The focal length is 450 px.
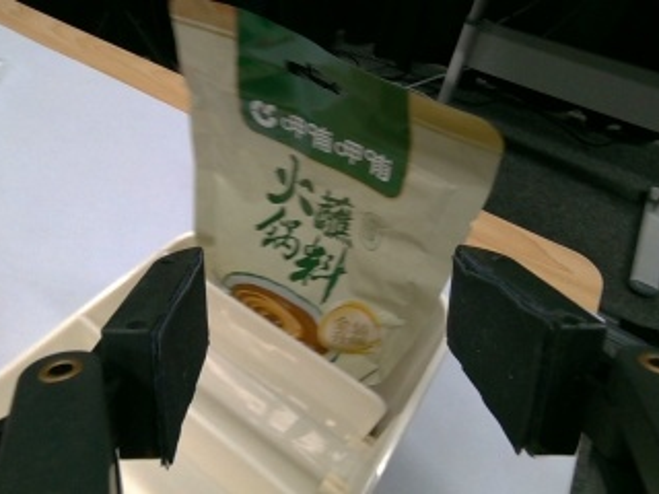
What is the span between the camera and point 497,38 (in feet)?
4.786

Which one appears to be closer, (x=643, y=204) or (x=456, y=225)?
(x=456, y=225)

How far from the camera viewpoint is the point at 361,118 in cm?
14.7

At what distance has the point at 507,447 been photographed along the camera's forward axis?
0.247m

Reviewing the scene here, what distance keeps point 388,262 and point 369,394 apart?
0.174 ft

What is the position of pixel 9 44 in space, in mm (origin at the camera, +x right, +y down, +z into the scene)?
(-339, -215, 442)

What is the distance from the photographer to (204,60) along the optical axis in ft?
0.555

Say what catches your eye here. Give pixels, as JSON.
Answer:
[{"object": "cream container", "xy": [287, 412]}]

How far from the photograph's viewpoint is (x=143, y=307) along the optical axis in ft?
0.240

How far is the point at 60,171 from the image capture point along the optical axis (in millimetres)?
328

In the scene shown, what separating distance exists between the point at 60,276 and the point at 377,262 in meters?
0.206

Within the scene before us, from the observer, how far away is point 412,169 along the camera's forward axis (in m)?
0.147

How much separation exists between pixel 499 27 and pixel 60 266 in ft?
5.083

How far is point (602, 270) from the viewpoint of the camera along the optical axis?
1.341 m

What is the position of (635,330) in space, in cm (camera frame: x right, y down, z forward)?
(77.1, 21.2, 120.0)

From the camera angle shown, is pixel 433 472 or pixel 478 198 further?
pixel 433 472

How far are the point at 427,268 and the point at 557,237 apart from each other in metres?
1.401
